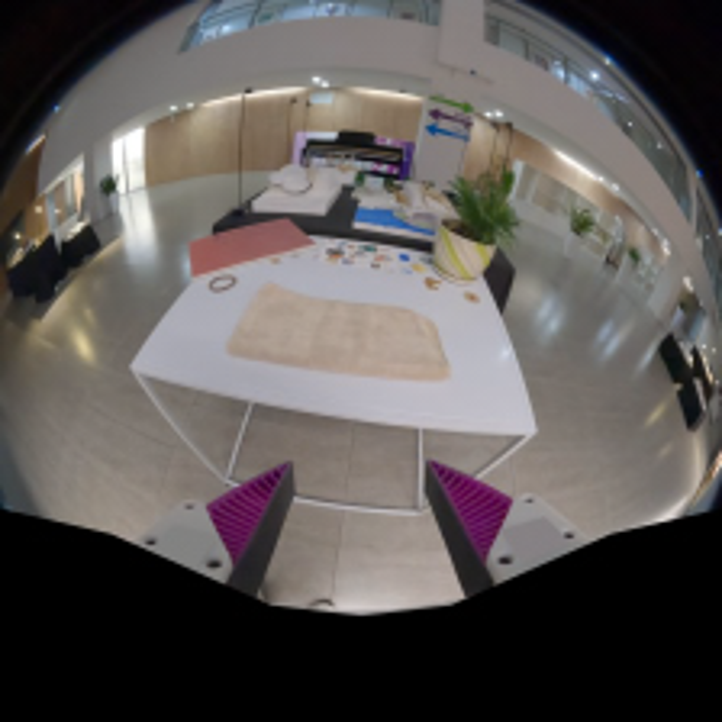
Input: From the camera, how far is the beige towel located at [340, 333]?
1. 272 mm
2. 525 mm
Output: 2
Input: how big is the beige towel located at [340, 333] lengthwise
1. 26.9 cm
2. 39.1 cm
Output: 2
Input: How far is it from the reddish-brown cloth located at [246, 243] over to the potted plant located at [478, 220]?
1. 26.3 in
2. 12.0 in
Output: 1
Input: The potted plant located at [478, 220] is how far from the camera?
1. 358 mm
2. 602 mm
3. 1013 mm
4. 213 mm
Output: 2
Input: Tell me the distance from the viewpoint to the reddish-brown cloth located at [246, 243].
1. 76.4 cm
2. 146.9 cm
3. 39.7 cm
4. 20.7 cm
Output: 1
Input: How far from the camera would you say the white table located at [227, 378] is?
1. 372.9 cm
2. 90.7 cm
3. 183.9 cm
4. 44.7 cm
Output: 4
